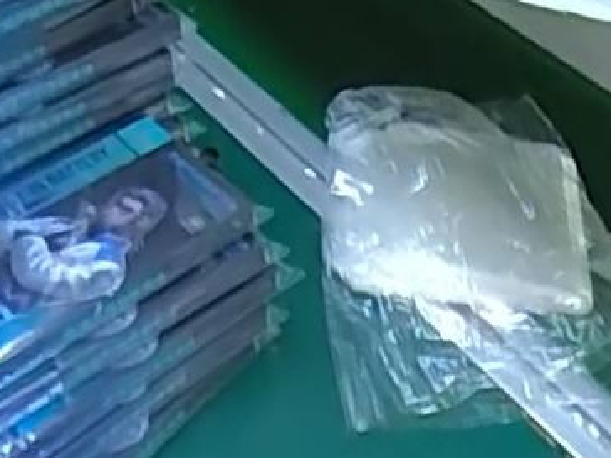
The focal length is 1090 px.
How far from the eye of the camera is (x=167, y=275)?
1.732 ft

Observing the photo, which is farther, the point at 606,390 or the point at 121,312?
the point at 606,390

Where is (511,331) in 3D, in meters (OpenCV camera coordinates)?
(0.109, 0.054, 0.586)

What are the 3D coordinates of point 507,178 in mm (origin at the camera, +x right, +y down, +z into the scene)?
(114, -28, 613)

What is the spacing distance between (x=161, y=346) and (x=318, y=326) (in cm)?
9.9

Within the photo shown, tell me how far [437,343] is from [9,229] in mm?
227

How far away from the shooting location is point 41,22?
52.7 centimetres

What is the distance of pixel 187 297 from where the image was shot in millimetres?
537

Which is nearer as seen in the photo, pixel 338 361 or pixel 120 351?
pixel 120 351

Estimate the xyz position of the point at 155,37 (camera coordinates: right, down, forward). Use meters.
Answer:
(-0.082, -0.104, 0.589)

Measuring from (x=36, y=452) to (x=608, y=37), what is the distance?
306 millimetres

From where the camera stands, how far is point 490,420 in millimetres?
572

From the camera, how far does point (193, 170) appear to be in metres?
0.575

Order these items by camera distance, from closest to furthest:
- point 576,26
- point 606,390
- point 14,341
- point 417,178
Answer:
point 576,26, point 14,341, point 606,390, point 417,178

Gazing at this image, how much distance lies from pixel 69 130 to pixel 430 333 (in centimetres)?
21.9

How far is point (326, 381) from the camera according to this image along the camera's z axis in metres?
0.586

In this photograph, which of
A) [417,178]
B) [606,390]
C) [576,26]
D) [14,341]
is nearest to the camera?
[576,26]

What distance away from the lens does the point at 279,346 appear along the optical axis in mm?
598

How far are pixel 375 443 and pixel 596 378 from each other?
0.121 metres

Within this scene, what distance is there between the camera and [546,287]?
0.607m

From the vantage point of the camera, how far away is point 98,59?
0.567 meters

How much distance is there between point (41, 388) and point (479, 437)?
22.1 cm

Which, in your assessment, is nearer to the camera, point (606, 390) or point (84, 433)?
point (84, 433)
